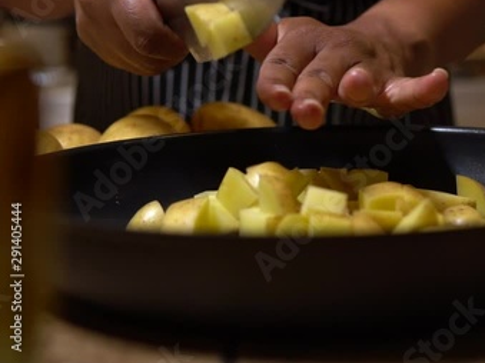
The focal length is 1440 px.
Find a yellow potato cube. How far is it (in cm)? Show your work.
Position in the image: (218, 27)
Edge pixels: (188, 6), (243, 46)
Span in the image = sqrt((243 - 188)^2 + (46 - 6)^2) = 68 px
Real span: about 3.5 cm
Depth = focal length * real span / span in the image = 1440 * 3.5 / 68 = 74.1 cm
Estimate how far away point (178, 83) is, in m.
1.079
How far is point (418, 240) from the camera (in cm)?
61.2
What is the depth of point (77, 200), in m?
0.790
